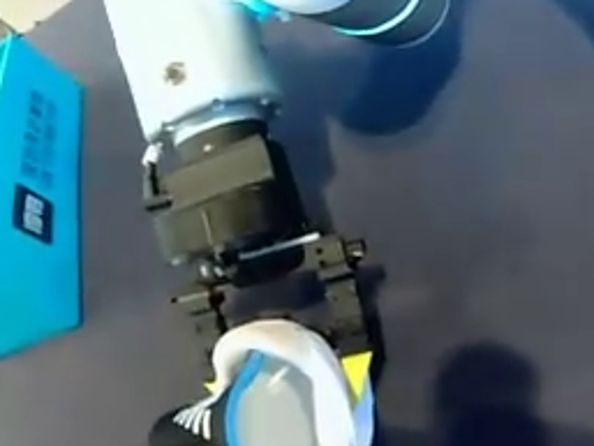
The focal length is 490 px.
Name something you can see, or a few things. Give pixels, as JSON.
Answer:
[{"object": "shoe", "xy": [301, 435]}]

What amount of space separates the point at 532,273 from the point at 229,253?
0.718 ft

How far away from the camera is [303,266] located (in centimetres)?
29.5

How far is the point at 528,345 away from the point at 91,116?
1.840 feet

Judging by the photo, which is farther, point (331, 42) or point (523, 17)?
point (331, 42)

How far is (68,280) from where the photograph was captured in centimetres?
46.2

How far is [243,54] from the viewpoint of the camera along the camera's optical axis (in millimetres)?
290

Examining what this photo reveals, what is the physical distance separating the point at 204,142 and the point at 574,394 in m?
0.295

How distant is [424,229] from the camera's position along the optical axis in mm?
373

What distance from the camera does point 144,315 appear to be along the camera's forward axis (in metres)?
0.432

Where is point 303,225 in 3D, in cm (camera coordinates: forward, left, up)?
(31.0, -0.4, -0.1)

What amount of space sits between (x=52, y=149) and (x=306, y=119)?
0.294 metres

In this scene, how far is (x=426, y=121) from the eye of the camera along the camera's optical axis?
0.411m

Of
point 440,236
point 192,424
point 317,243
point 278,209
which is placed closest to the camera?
point 192,424

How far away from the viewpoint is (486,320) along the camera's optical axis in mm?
327

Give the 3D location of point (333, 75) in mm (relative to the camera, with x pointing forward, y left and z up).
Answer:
(470, -40, 146)

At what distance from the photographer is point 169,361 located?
1.320 feet

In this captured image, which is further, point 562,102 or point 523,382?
point 562,102
